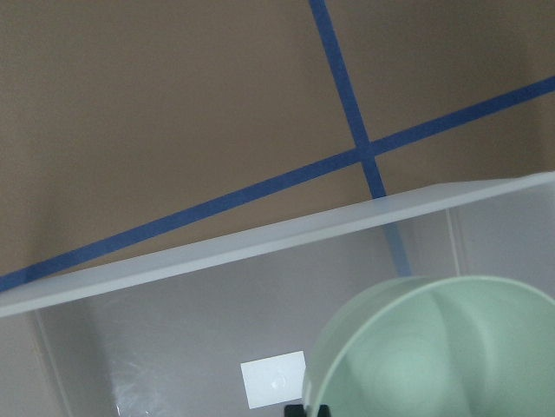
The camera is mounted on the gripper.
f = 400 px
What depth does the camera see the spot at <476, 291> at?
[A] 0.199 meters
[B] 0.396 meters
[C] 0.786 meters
A
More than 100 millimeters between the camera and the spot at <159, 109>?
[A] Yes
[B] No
A
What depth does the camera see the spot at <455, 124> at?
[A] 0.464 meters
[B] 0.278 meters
B
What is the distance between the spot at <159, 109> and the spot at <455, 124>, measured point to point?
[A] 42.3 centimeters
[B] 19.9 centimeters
B
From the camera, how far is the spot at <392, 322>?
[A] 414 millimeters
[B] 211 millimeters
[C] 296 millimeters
B
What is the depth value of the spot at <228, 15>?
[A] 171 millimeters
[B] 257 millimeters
B
